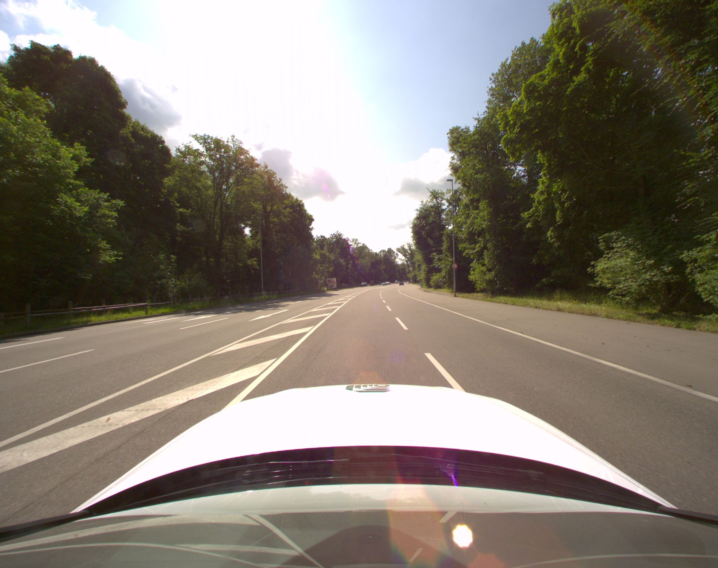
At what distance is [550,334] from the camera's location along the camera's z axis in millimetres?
7565

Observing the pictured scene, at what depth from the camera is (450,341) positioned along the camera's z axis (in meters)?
6.89

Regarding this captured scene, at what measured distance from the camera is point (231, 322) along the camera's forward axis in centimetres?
1106

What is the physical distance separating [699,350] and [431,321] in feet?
21.0

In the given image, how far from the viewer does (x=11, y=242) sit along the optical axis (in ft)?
39.6

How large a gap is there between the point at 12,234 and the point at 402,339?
18.3m

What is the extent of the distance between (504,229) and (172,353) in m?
25.9

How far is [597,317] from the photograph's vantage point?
10.6 meters

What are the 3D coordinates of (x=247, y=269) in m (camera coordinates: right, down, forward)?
(-15.83, -1.73, 36.46)

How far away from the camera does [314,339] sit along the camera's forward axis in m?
7.29

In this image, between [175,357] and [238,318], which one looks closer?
[175,357]

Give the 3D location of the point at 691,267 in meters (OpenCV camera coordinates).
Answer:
(9.33, -0.42, 7.65)

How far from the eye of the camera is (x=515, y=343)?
652cm

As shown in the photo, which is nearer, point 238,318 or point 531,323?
point 531,323

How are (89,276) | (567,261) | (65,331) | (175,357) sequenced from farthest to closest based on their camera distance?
(567,261)
(89,276)
(65,331)
(175,357)

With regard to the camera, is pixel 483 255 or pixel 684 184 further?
pixel 483 255

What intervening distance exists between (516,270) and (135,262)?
31.6 metres

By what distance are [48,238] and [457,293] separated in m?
30.8

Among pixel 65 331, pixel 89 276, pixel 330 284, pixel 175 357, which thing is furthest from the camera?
pixel 330 284

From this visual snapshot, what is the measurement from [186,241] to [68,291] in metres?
17.7

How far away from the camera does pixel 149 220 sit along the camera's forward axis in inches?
1090

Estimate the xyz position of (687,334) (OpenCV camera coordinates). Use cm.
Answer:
(846, 135, 702)

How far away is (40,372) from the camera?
4.94 metres
